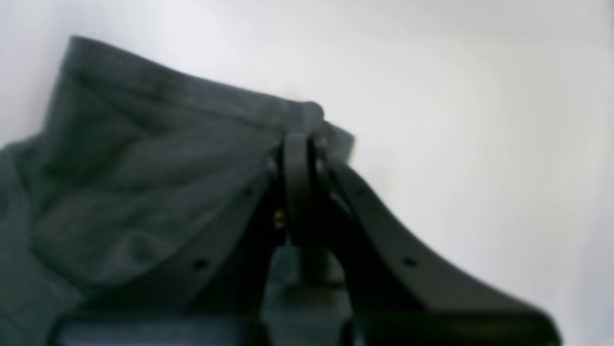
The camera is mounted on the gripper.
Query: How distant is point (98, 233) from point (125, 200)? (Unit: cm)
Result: 2.0 cm.
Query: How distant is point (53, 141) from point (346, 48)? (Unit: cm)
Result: 15.3 cm.
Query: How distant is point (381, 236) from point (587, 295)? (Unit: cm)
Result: 14.7 cm.
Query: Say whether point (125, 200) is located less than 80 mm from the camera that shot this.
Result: No.
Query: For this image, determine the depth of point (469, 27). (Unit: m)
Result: 0.144 m.
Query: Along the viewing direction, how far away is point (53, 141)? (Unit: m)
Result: 0.125 m.
